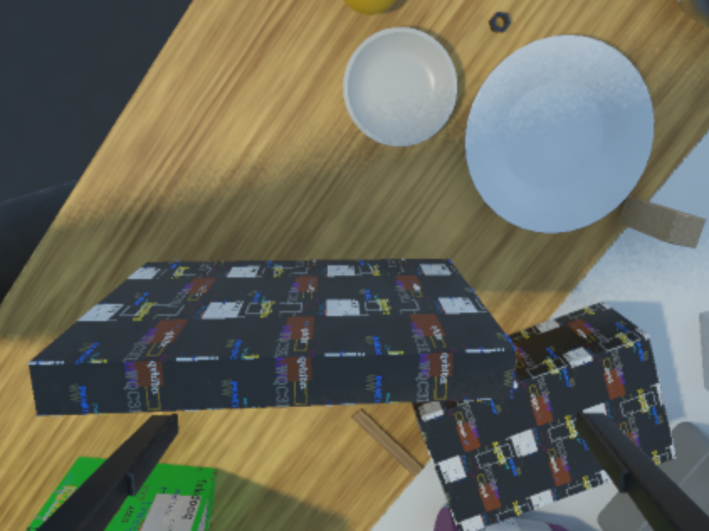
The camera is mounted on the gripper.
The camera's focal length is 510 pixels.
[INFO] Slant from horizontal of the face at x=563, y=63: 24 degrees
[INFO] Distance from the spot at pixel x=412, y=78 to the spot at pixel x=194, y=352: 23.7cm
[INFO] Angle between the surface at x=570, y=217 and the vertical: 68 degrees
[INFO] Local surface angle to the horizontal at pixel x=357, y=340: 90 degrees
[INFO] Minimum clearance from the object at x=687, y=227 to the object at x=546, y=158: 0.9cm
